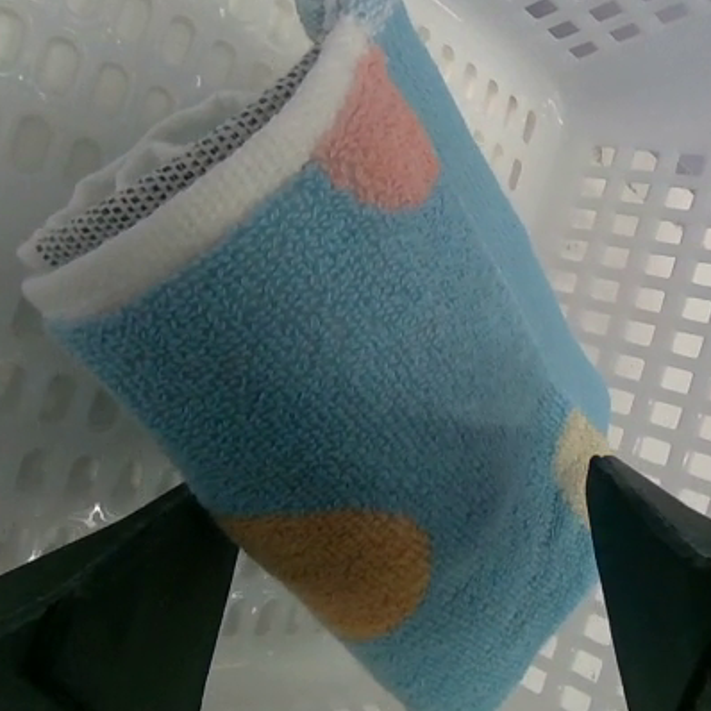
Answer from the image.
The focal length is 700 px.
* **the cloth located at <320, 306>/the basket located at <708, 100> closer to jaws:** cloth
